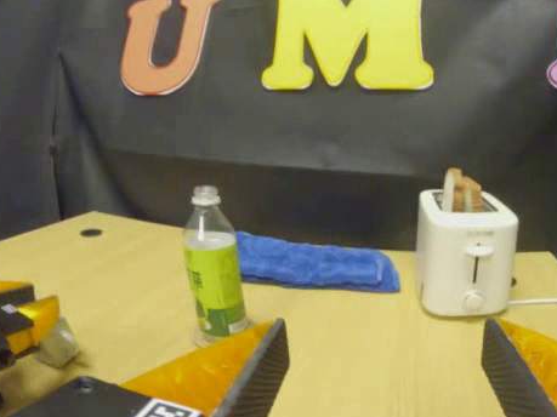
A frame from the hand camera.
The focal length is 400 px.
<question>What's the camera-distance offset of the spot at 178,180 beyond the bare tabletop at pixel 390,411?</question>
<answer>About 0.642 m</answer>
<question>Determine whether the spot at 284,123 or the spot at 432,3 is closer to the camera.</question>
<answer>The spot at 432,3</answer>
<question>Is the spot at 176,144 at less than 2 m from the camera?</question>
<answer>Yes</answer>
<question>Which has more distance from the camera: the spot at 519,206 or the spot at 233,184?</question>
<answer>The spot at 233,184</answer>
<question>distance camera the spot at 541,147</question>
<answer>About 0.550 m</answer>
